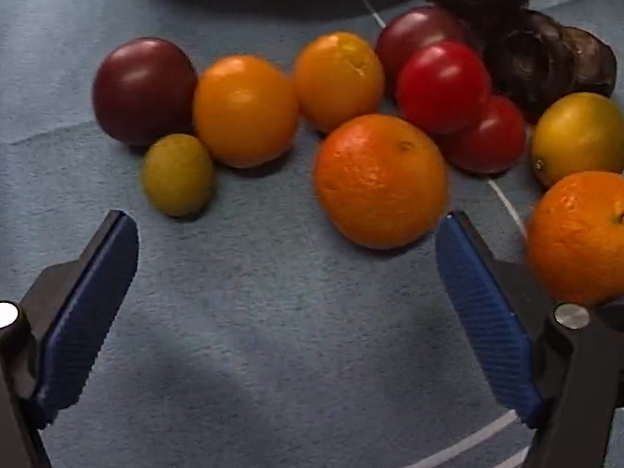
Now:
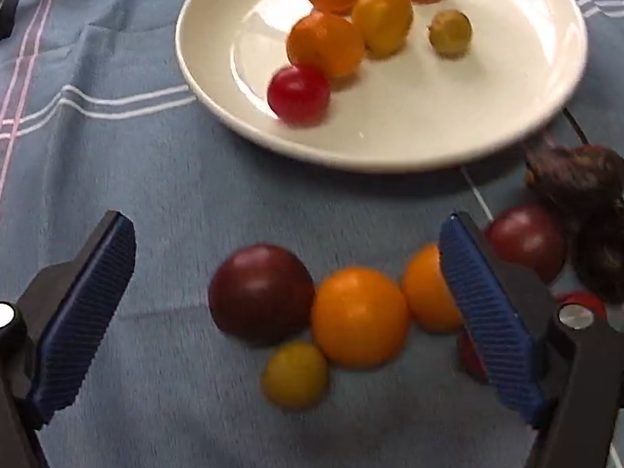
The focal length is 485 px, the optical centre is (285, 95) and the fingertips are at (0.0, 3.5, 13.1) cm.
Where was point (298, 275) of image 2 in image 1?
[180, 65]
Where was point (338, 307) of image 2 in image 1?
[220, 92]
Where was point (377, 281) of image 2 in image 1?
[263, 68]
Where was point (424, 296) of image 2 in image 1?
[314, 86]
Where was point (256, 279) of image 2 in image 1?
[136, 70]
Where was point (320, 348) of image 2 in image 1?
[203, 141]
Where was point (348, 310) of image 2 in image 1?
[231, 95]
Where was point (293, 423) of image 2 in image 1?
[180, 236]
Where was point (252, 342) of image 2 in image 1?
[133, 138]
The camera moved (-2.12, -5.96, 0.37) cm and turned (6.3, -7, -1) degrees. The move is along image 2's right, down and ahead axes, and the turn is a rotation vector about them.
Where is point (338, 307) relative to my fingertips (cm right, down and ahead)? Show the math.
Same point in image 1: (220, 92)
Lens distortion: too large to triangulate
Depth ~ 15.9 cm
Right of the camera ~ 1.9 cm
Down from the camera ~ 7.5 cm
Offset = (right, down, depth) - fingertips = (1.9, 7.5, 15.9) - (0.0, 3.5, 13.1) = (1.9, 4.0, 2.8) cm
Between the fingers? no
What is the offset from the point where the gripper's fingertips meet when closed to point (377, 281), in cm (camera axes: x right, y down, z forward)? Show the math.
Same point in image 1: (263, 68)
Lens distortion: too large to triangulate
Depth ~ 16.5 cm
Right of the camera ~ 3.3 cm
Down from the camera ~ 6.8 cm
Offset = (right, down, depth) - fingertips = (3.3, 6.8, 16.5) - (0.0, 3.5, 13.1) = (3.3, 3.3, 3.4) cm
Between the fingers? no
